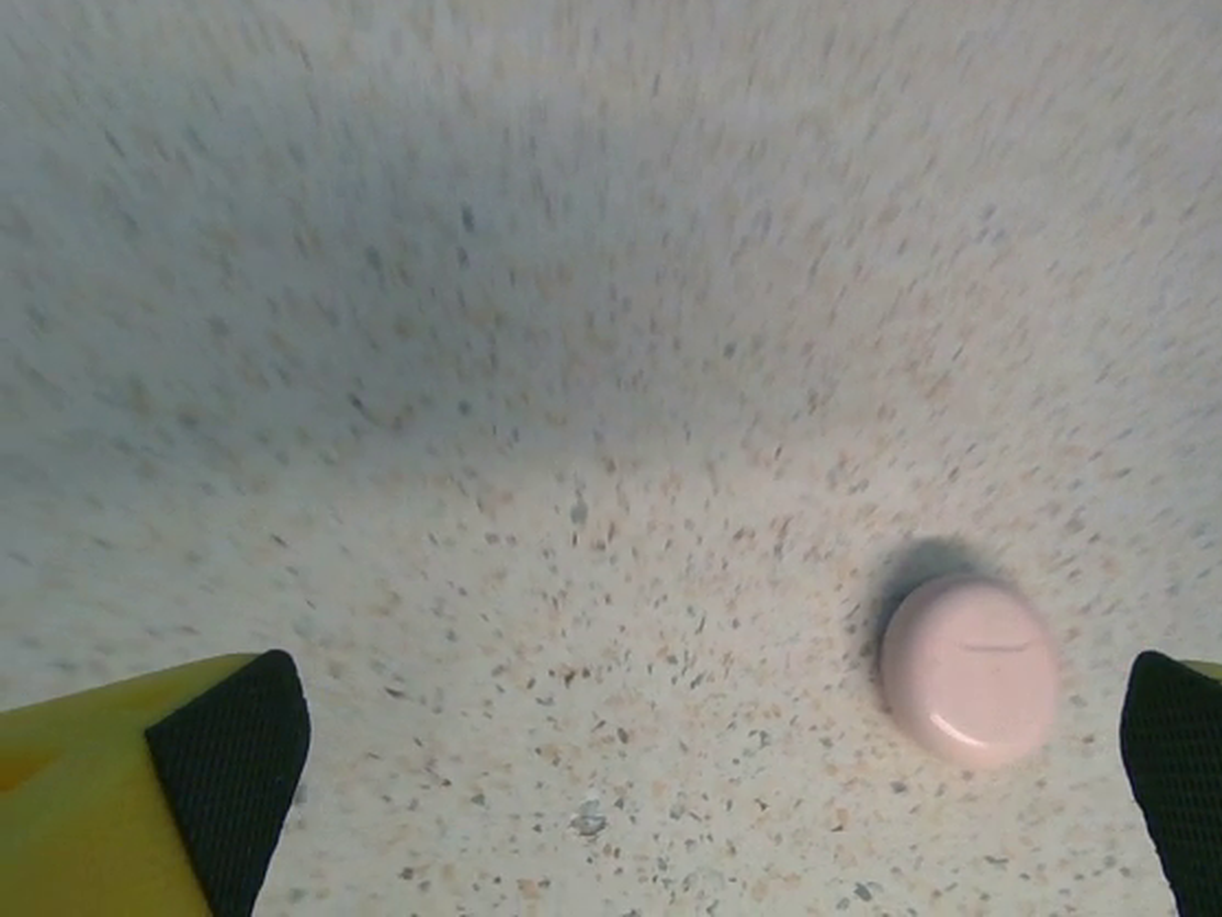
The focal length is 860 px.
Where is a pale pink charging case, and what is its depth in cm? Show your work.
Location: (968, 648)
Edge pixels: (957, 577), (981, 769)
Size in pixels = sqrt((981 - 957)^2 + (769 - 577)^2) = 193 px
Real size: about 4.7 cm
Distance = focal length * real size / size in pixels = 860 * 4.7 / 193 = 20.9 cm
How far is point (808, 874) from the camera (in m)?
0.209
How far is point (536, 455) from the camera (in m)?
0.217
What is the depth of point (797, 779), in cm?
21.5
